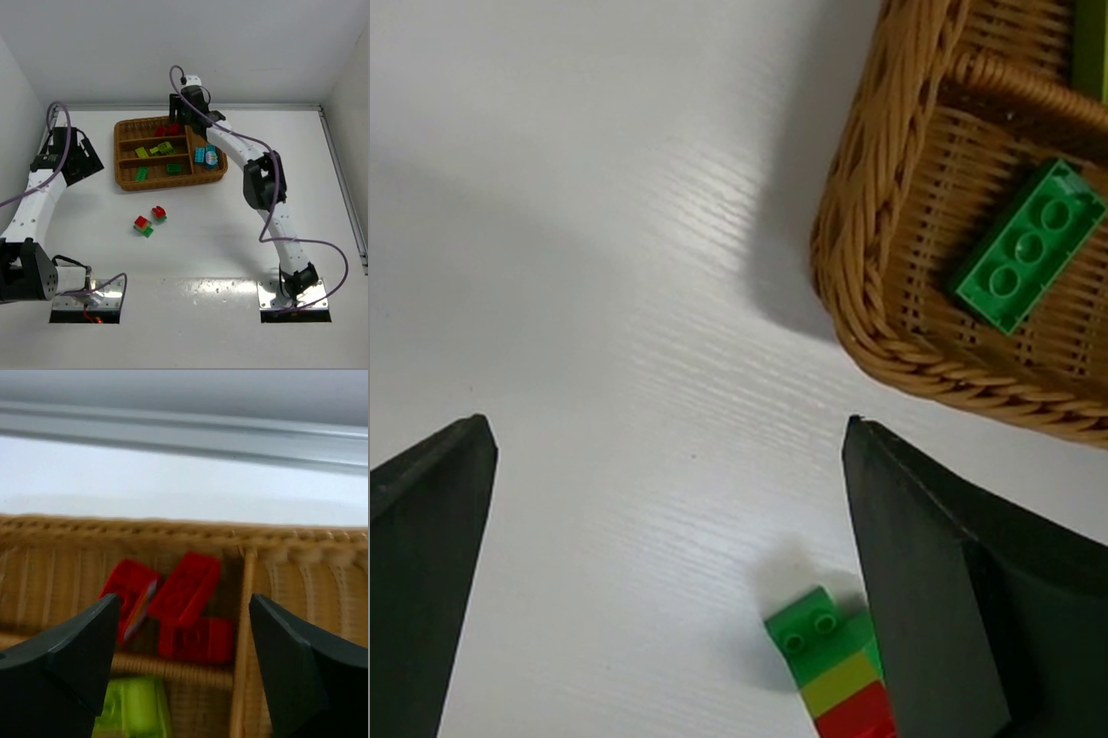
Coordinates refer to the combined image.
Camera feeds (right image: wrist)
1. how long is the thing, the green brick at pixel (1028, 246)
6.4 centimeters.
